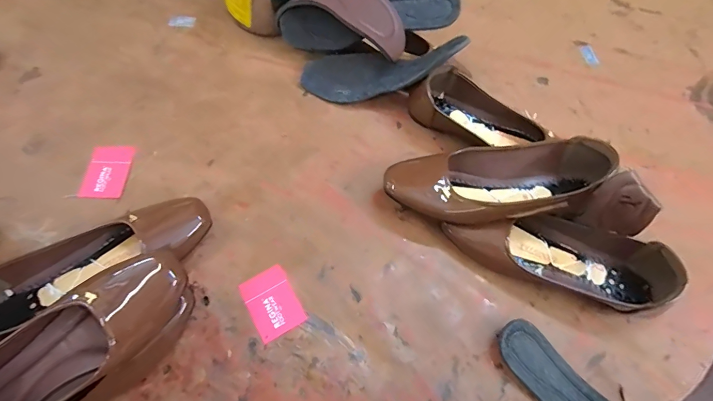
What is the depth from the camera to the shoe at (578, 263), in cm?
44.1
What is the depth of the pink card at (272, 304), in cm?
44.4
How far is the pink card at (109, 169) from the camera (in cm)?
51.0
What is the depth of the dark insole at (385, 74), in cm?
53.6
